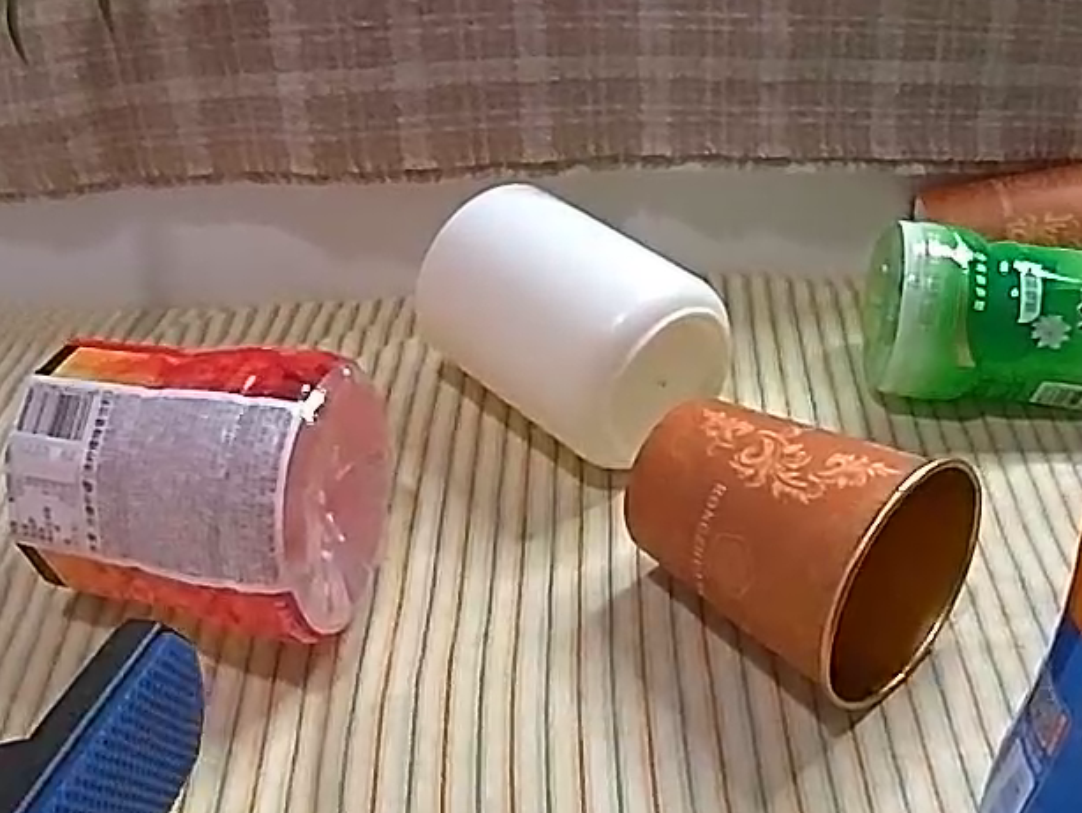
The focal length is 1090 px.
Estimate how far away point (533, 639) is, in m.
0.308
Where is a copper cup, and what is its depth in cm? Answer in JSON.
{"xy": [800, 542], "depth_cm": 26.6}
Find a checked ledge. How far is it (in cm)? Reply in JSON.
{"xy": [633, 30], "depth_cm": 41.2}
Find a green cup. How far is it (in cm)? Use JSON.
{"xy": [1021, 321], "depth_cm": 37.2}
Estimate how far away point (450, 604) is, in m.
0.320
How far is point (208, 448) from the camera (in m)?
0.265
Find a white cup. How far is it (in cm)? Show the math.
Location: (571, 321)
Edge pixels: (513, 409), (630, 237)
Apparent size = sqrt((630 - 513)^2 + (409 - 237)^2) = 208 px
True size: about 7.0 cm
Depth = focal length * true size / apparent size = 1090 * 7.0 / 208 = 36.7 cm
